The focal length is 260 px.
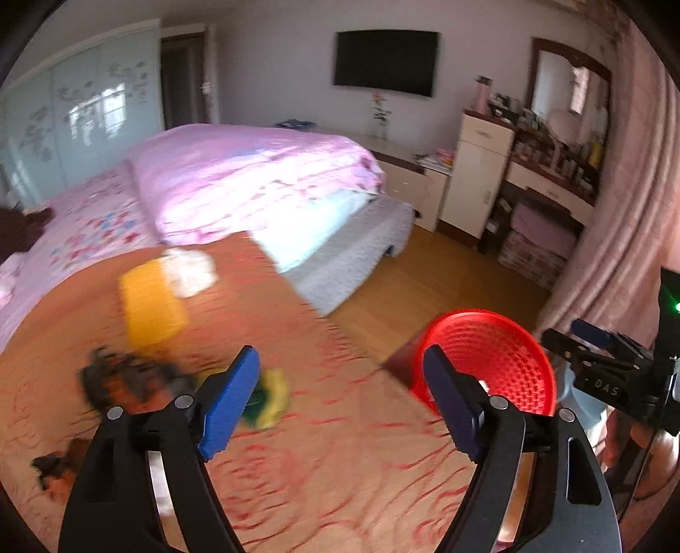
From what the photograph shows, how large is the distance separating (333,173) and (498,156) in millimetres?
892

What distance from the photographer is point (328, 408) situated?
0.610 ft

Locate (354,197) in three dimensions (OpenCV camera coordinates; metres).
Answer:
(0.057, -0.331, 0.978)

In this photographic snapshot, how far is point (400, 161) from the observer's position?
57.65 inches

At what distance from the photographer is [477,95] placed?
3.247 ft

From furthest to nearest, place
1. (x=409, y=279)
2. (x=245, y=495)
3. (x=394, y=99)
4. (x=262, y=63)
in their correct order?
1. (x=262, y=63)
2. (x=394, y=99)
3. (x=409, y=279)
4. (x=245, y=495)

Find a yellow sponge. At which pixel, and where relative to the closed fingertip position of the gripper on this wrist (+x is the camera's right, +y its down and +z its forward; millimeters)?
(151, 304), offset (-180, -14, 73)

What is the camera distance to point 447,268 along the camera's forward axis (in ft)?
4.250

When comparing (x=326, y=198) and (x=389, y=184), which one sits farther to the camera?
(x=389, y=184)

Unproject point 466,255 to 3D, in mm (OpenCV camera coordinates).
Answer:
(734, -165, 1395)

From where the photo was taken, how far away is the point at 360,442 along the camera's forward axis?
0.166 metres

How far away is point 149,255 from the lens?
1.071 ft

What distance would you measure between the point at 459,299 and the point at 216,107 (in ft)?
13.887

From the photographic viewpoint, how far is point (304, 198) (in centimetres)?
78.3

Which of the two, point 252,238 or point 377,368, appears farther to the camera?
point 252,238

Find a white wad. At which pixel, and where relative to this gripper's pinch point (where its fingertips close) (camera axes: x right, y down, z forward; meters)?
[191, 270], offset (-0.157, -0.049, 0.117)

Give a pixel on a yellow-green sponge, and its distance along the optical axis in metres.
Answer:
(272, 395), 0.162 metres

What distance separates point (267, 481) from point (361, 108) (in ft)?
7.557

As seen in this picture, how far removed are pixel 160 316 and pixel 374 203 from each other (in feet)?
3.359

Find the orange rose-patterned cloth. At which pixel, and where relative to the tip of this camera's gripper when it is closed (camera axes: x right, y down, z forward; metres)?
(297, 468), offset (-0.029, 0.094, 0.018)

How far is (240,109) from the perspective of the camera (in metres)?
2.808
